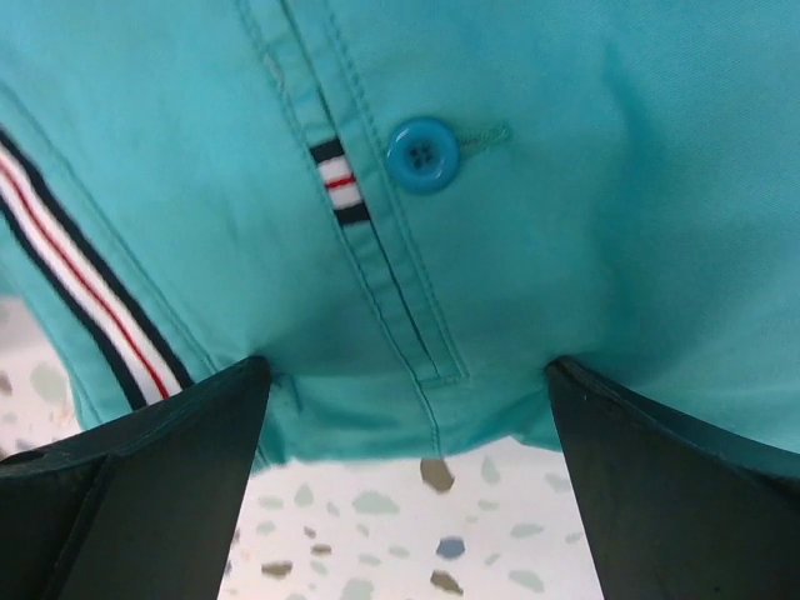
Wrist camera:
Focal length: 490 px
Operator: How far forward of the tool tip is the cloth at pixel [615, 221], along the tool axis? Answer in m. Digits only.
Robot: 0.017
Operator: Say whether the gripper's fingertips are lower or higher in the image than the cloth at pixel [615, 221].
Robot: lower
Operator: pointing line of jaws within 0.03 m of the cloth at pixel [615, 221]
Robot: no
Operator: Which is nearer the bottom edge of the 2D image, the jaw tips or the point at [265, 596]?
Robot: the point at [265, 596]
